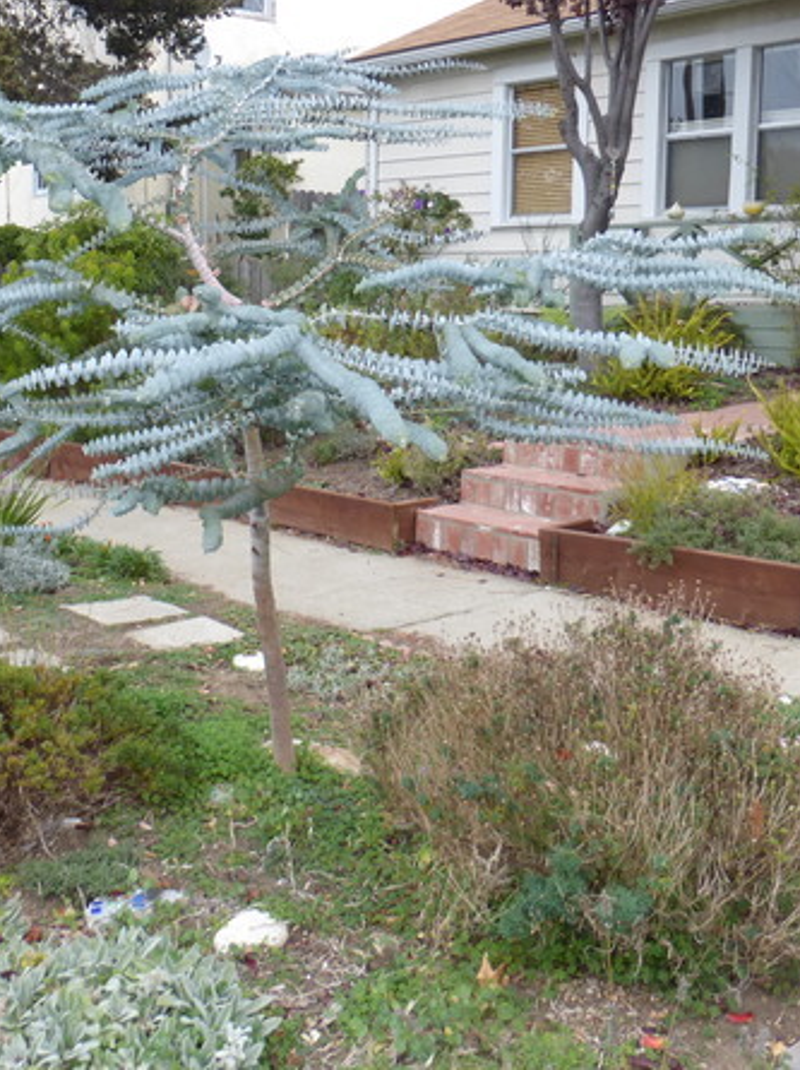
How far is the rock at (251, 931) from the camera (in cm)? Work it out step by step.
Edge pixels: (214, 935), (289, 932)
Real size ≈ 16.6 cm
Apparent size = √((289 - 214)² + (935 - 932)²) = 75 px
Focal length ≈ 1240 px
Depth = focal length × real size / apparent size = 1240 × 16.6 / 75 = 274.5 cm
